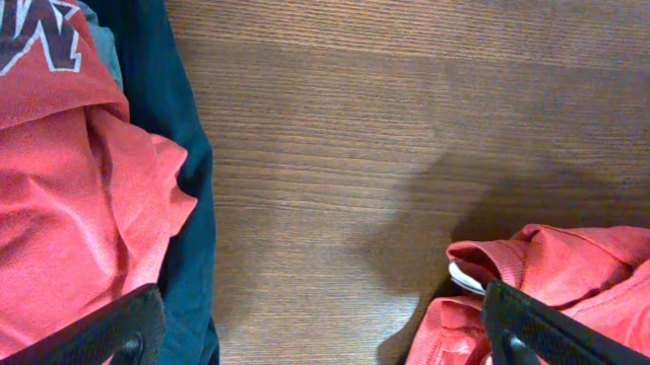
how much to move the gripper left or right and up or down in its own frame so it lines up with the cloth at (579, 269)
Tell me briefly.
Shift 14.1cm to the right and 5.0cm down.
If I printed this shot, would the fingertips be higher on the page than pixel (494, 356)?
Yes.
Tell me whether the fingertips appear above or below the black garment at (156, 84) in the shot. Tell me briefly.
In the shot, the fingertips are below the black garment at (156, 84).
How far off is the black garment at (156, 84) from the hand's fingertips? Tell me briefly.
Something like 14.2cm.
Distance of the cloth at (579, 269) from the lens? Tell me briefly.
18.0cm.
